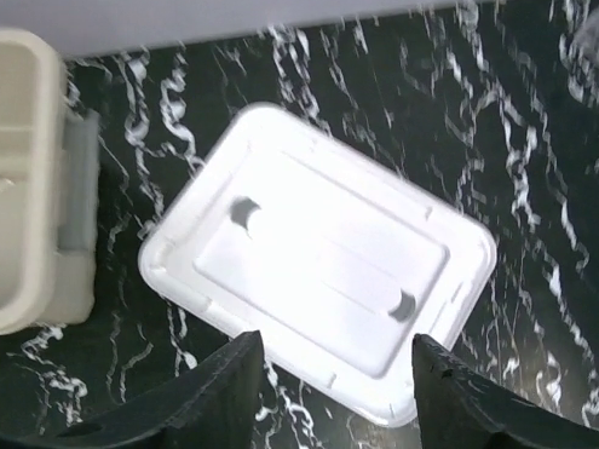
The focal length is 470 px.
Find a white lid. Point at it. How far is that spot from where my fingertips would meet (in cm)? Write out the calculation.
Where the fingertips would meet: pixel (335, 342), depth ~ 14.9 cm
White lid: pixel (298, 241), depth ~ 46.2 cm
Forward = object depth - fingertip depth = 46.2 - 14.9 = 31.3 cm
Right of the fingertips ~ -4.1 cm
Down from the fingertips ~ -5.8 cm
Distance = sqrt(forward**2 + right**2 + down**2) = sqrt(31.3**2 + (-4.1)**2 + (-5.8)**2) = 32.1 cm
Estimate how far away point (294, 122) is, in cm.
47.9
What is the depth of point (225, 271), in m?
0.45
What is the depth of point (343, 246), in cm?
46.6
